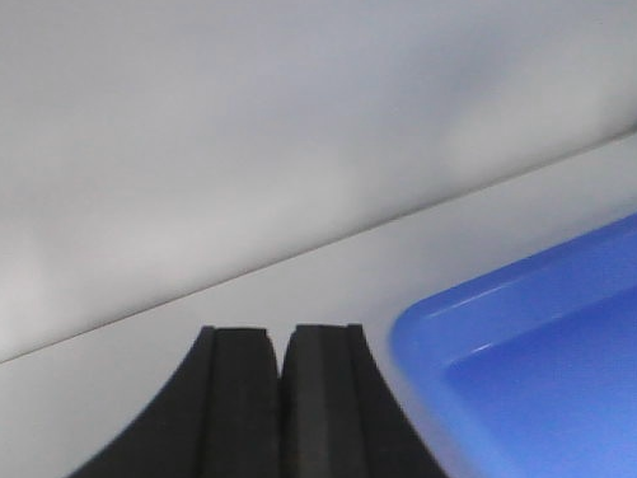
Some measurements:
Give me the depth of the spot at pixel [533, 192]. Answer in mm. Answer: 498
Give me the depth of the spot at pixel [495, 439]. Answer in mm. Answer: 310
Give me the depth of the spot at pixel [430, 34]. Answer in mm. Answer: 455
